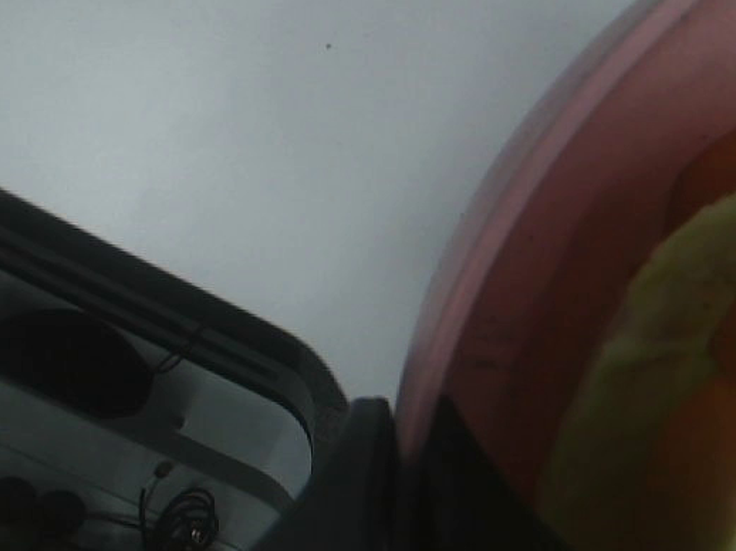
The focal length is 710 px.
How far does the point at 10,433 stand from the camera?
1.599 ft

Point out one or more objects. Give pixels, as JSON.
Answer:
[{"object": "pink plate", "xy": [540, 293]}]

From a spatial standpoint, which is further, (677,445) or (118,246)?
(118,246)

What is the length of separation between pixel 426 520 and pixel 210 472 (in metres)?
0.455

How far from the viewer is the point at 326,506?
83mm

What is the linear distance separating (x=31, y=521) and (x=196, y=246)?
0.301 metres

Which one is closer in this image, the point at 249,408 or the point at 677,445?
the point at 677,445

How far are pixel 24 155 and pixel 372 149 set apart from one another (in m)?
0.124

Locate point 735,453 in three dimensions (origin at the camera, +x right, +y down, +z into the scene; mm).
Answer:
(57, 28, 110)

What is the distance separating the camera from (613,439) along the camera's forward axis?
0.126 m

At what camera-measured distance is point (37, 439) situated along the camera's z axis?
49.1cm

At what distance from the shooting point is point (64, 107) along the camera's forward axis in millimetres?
258

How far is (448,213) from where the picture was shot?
10.64 inches

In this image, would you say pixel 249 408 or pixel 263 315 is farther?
pixel 249 408

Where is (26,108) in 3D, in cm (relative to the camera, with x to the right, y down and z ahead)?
(-12.1, -5.9, 25.8)

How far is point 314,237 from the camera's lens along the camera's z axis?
26.9cm

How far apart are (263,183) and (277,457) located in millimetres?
512

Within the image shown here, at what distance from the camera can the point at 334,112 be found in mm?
263
